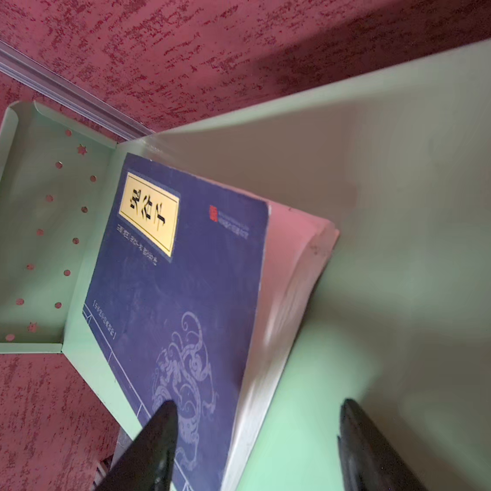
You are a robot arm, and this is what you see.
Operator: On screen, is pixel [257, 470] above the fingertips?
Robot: no
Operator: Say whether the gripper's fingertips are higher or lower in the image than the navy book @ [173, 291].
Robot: lower
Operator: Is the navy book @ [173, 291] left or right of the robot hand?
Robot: left
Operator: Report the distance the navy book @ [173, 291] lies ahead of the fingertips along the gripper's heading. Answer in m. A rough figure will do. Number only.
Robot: 0.06
